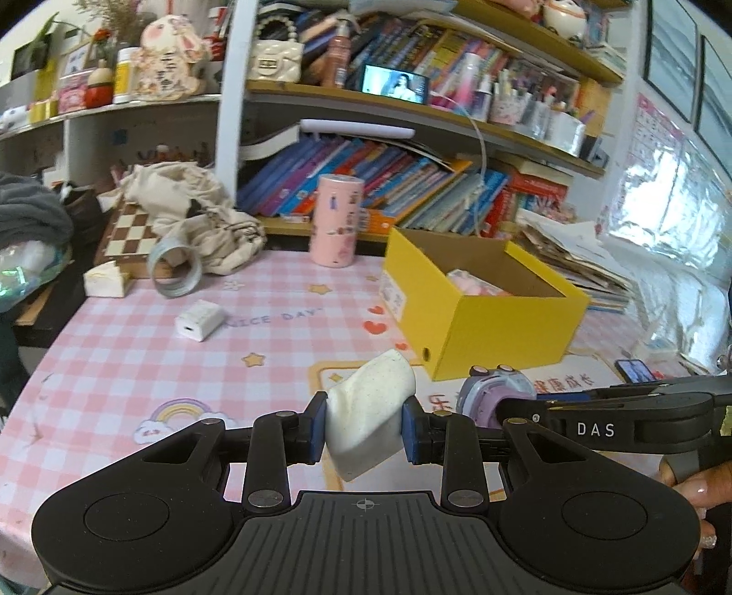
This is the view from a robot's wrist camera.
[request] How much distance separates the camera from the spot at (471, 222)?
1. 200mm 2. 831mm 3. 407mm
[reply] 2. 831mm
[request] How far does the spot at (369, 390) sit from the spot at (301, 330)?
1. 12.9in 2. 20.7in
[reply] 1. 12.9in
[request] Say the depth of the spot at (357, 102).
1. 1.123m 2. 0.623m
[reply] 2. 0.623m
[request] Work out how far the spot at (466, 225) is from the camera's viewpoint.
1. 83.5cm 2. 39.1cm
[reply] 1. 83.5cm
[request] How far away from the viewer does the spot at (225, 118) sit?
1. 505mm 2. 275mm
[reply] 1. 505mm
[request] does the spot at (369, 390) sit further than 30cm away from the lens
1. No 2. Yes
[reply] 1. No
